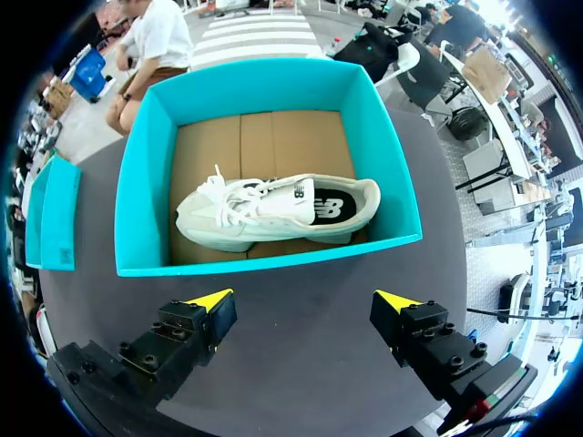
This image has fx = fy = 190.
Operator: Is the distance from the camera to point (312,171) smaller than the distance from the camera to point (253,306)? Yes or no?
Robot: no
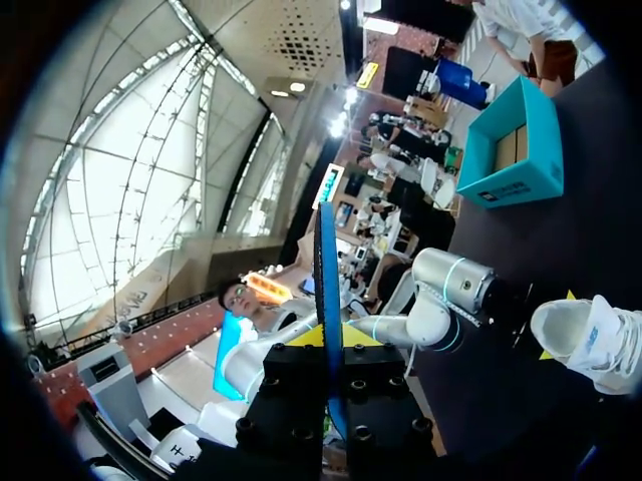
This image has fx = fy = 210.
Operator: Is the distance from the camera to point (286,267) smaller than the distance from the camera to point (339,93)? Yes or no?
Robot: no
